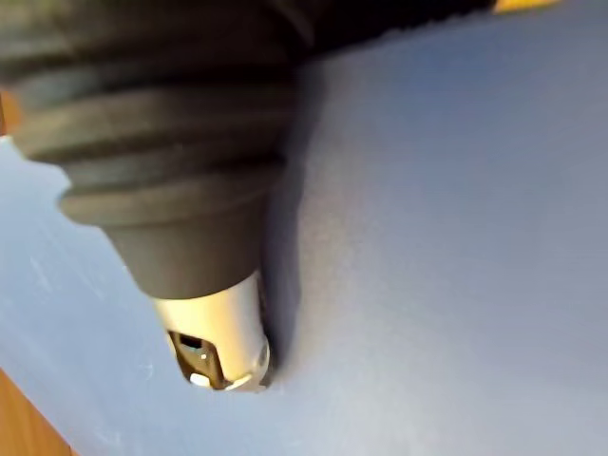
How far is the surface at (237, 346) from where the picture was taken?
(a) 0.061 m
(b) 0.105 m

(b) 0.105 m

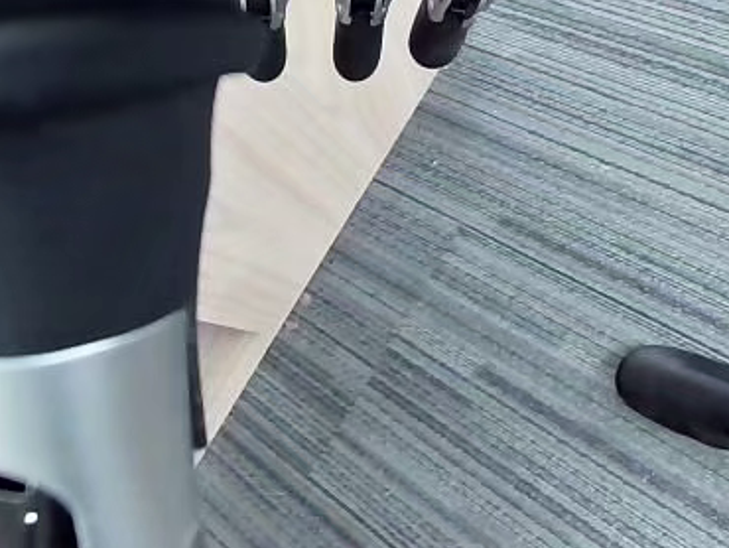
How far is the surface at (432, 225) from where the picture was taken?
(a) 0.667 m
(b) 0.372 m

(a) 0.667 m

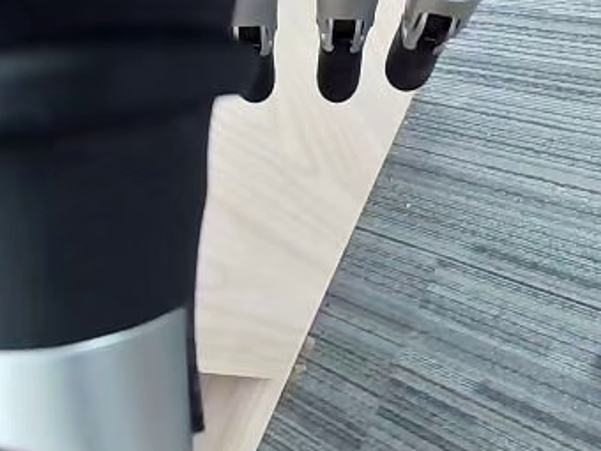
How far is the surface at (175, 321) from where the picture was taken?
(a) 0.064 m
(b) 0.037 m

(a) 0.064 m

